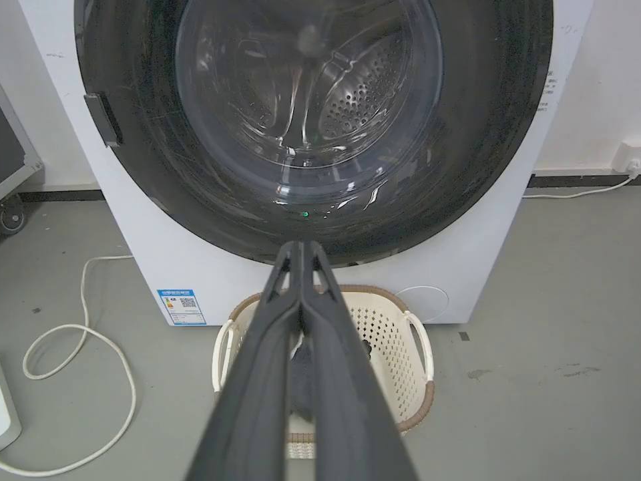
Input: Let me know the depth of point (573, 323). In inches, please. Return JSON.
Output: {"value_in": 26.9}
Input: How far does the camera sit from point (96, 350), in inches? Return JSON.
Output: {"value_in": 25.9}
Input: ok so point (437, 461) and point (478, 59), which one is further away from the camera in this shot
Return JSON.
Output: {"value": "point (437, 461)"}
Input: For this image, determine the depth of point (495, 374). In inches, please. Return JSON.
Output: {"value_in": 23.9}
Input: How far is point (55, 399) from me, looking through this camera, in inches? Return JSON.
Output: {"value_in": 23.0}
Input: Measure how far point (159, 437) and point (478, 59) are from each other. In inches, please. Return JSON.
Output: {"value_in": 27.6}
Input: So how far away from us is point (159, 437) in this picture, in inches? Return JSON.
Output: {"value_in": 20.9}
